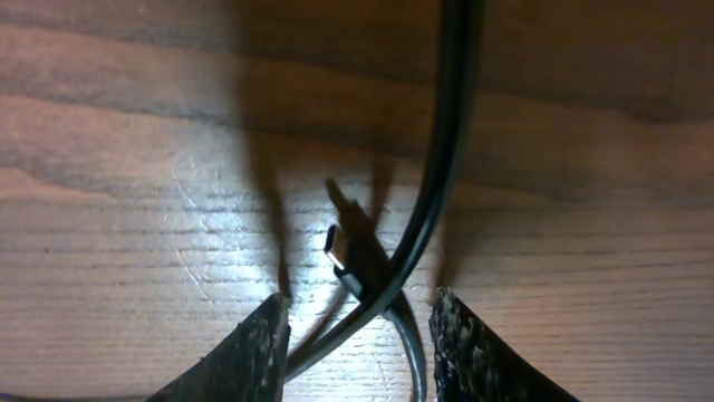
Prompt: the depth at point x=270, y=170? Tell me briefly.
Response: Relative to the camera, point x=270, y=170 sits at a depth of 8.2 cm.

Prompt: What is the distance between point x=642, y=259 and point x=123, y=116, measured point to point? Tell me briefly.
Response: The vector from point x=642, y=259 to point x=123, y=116 has a length of 13.2 cm.

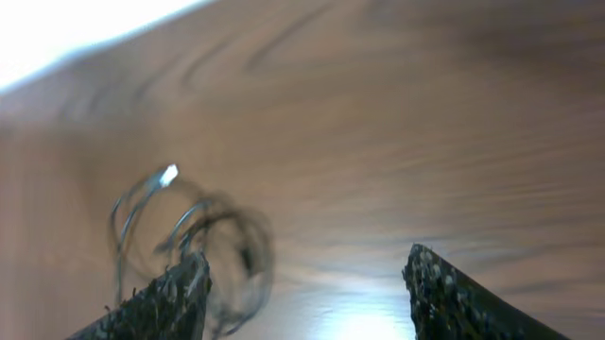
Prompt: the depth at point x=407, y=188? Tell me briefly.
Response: Relative to the camera, point x=407, y=188 sits at a depth of 27.0 cm.

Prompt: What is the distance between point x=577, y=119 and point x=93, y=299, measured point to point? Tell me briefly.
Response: The vector from point x=577, y=119 to point x=93, y=299 has a length of 61.0 cm.

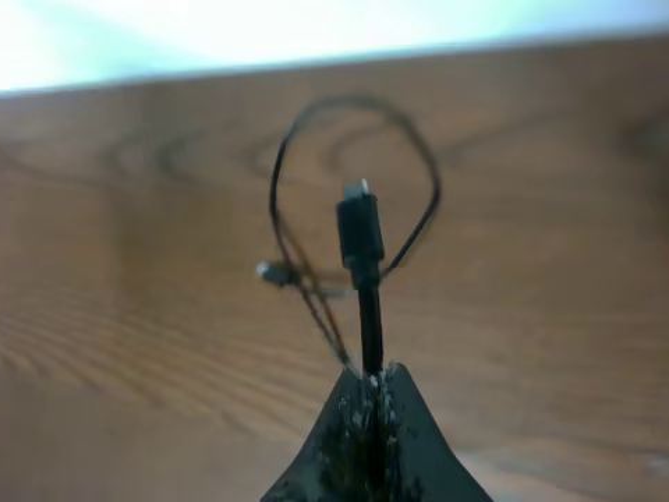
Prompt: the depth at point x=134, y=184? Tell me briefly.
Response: Relative to the camera, point x=134, y=184 sits at a depth of 51.3 cm.

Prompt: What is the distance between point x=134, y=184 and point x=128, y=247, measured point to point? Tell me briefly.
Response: The vector from point x=134, y=184 to point x=128, y=247 has a length of 7.3 cm.

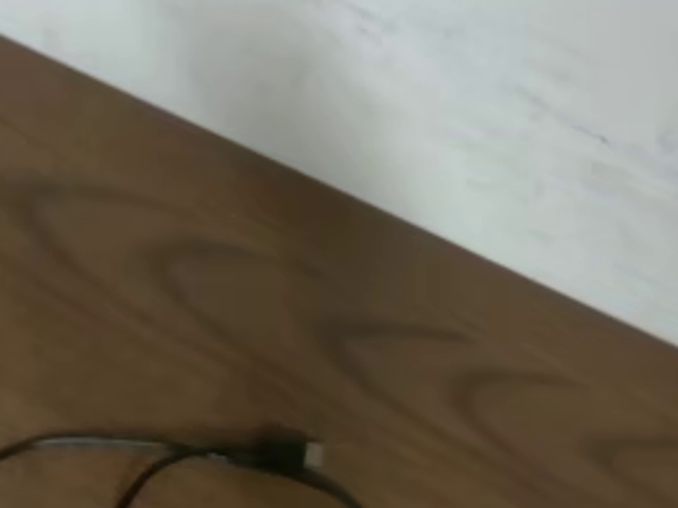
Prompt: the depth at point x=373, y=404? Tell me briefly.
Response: Relative to the camera, point x=373, y=404 sits at a depth of 51.1 cm.

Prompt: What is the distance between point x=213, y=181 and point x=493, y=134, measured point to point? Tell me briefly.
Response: The vector from point x=213, y=181 to point x=493, y=134 has a length of 17.8 cm.

